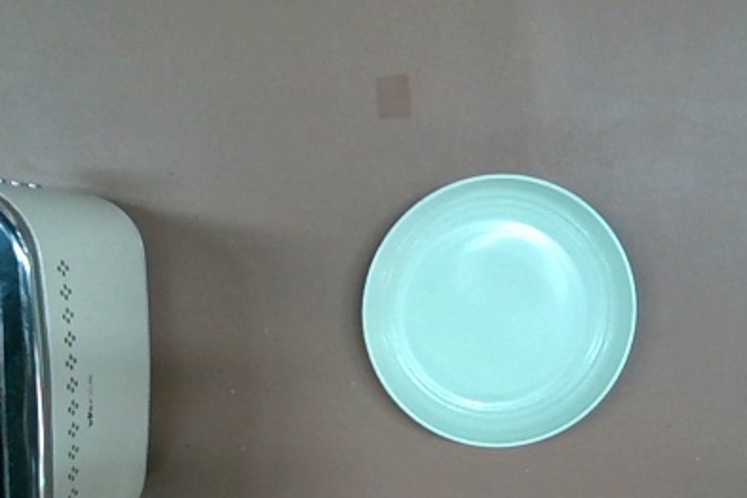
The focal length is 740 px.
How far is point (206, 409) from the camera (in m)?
0.568
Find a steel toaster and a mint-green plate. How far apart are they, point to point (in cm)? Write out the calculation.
Steel toaster: pixel (0, 287), depth ≈ 37.1 cm
Mint-green plate: pixel (498, 306), depth ≈ 54.9 cm
Gap across the image ≈ 27.4 cm
Depth gap = 54.9 − 37.1 = 17.8 cm
Total distance = √(gap across the image² + depth gap²) = √(27.4² + 17.8²) = 32.7 cm
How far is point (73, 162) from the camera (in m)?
0.537
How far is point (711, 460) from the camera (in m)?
0.578
